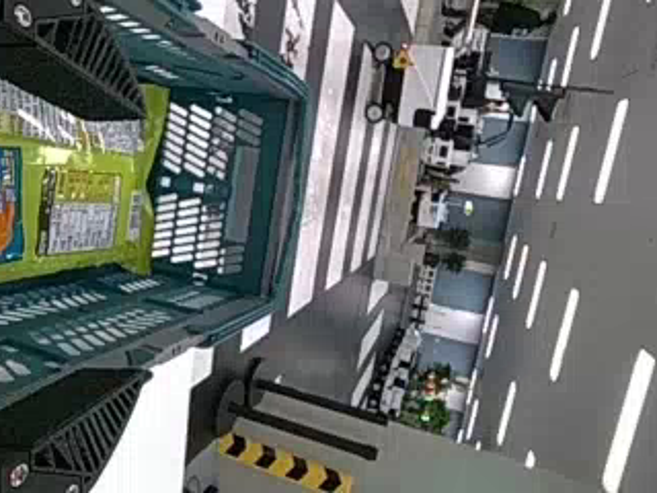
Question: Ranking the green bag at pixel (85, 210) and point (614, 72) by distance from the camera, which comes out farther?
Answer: point (614, 72)

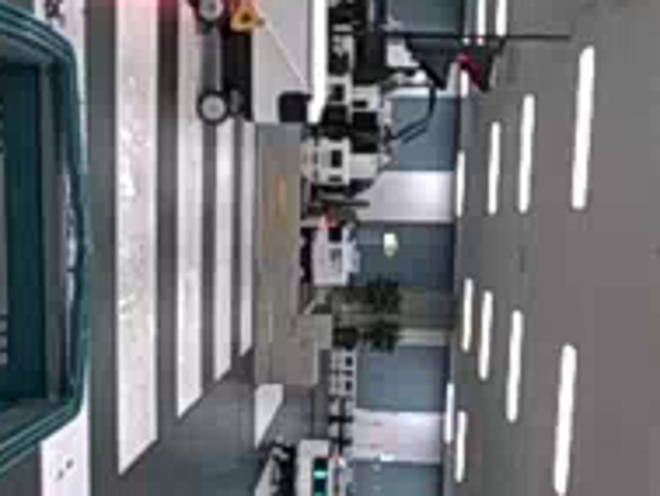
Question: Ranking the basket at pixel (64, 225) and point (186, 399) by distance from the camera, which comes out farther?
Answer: point (186, 399)

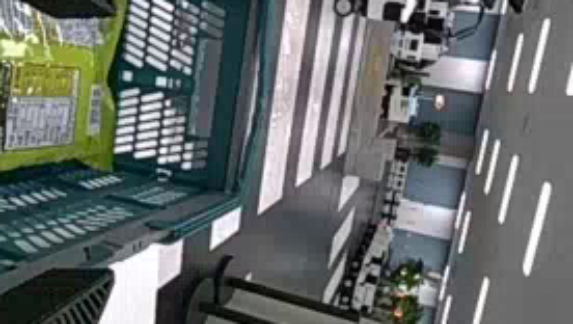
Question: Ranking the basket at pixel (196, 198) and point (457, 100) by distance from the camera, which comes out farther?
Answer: point (457, 100)

